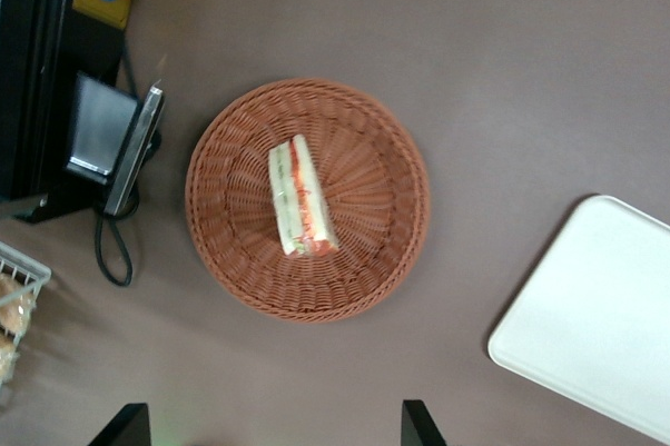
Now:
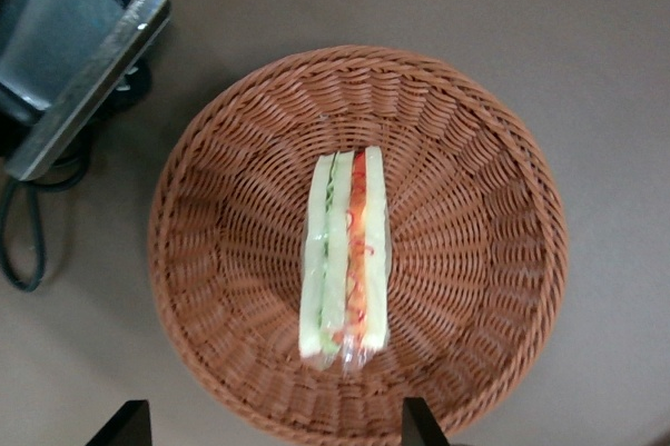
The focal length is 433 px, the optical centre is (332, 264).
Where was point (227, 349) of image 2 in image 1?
[254, 280]
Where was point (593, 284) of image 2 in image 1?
[459, 174]
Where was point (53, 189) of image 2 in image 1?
[124, 218]
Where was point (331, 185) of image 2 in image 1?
[280, 164]
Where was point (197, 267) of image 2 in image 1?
[221, 236]
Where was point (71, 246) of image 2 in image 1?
[143, 250]
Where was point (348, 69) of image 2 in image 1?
[268, 97]
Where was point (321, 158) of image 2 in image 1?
[271, 150]
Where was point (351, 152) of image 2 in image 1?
[286, 142]
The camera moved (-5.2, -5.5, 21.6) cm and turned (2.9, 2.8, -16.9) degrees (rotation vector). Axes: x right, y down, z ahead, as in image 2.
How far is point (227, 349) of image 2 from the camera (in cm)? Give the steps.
Match in image 1: (254, 280)
Lens distortion: small
Without the rotation = (254, 280) rotated by (-2.9, -2.8, 16.9) degrees = (228, 275)
Parallax in y = 275 - 349 = -74 px
Pixels from centre = 275 - 264 = 11 px
Depth = (focal length · move down - pixels from centre · move ahead) / parallax = (433 · (-5.5) - 11 · 21.6) / (-74) = (-2381.5 - 237.6) / (-74) = -2619.1 / (-74) = 35.4 cm
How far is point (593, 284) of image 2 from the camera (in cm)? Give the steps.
Match in image 1: (459, 174)
Lens distortion: small
Without the rotation = (459, 174) rotated by (-2.9, -2.8, 16.9) degrees = (453, 234)
Parallax in x = 453 - 593 = -140 px
Pixels from centre = 453 - 332 = 121 px
Depth = (focal length · move right - pixels from centre · move ahead) / parallax = (433 · (-5.2) - 121 · 21.6) / (-140) = (-2251.6 - 2613.6) / (-140) = -4865.2 / (-140) = 34.8 cm
